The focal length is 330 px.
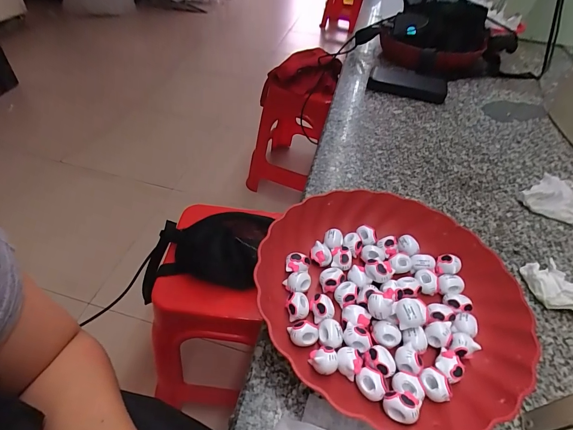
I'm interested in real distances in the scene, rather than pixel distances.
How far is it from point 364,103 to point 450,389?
1.923ft

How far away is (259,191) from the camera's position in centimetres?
175.9

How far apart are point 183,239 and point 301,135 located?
1588 mm

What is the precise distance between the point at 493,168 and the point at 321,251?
1.274 ft

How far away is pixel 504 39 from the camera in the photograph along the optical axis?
0.879 meters

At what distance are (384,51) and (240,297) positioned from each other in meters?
0.896

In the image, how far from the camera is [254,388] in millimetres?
280

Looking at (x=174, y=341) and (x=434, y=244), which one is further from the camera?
(x=174, y=341)

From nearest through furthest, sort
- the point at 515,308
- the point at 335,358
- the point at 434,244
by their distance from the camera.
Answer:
1. the point at 335,358
2. the point at 515,308
3. the point at 434,244

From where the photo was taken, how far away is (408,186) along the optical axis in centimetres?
51.2

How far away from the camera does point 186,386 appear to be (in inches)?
31.63

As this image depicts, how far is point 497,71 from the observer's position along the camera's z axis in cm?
92.4

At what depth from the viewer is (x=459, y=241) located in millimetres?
379

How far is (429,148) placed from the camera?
60.2 centimetres

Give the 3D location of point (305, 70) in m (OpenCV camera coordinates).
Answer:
(0.086, -0.687, 1.573)

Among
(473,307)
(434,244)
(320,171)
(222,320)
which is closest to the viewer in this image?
(473,307)

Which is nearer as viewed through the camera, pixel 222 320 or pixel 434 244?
pixel 434 244

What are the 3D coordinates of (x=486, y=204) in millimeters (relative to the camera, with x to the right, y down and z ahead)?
(289, -16, 500)

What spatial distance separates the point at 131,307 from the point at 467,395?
109.6 centimetres

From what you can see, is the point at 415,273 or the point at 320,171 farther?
the point at 320,171

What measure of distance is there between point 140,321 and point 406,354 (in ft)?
3.513

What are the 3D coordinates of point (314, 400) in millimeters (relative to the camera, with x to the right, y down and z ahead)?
(22, 157, 280)

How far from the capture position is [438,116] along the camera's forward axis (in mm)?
704
